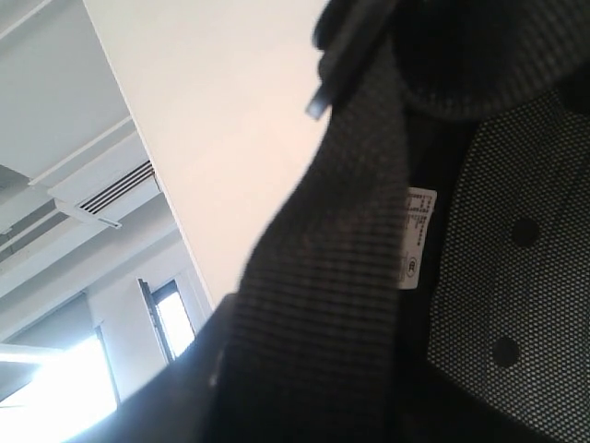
Distance of the spot at (313,371) from the lens? No need to be exact. Tell me briefly.
It's 7 centimeters away.
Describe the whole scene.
A tilted indoor view shows a blurry dark, textured shape close to the camera, next to a black mesh-like surface with a printed white label. A large plain cream surface runs diagonally behind it. On the left are a pale ceiling with a slatted vent and brightly lit windows.
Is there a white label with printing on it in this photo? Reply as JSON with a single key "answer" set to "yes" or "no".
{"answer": "yes"}
Please identify which of the ceiling vent at (115,189) and the spot at (42,35) is nearest the camera. Tell me briefly.
The nearer one is the spot at (42,35).
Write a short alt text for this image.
Tilted indoor view of a blurry dark textured object and black perforated surface beside a cream panel, with a ceiling and bright windows beyond.
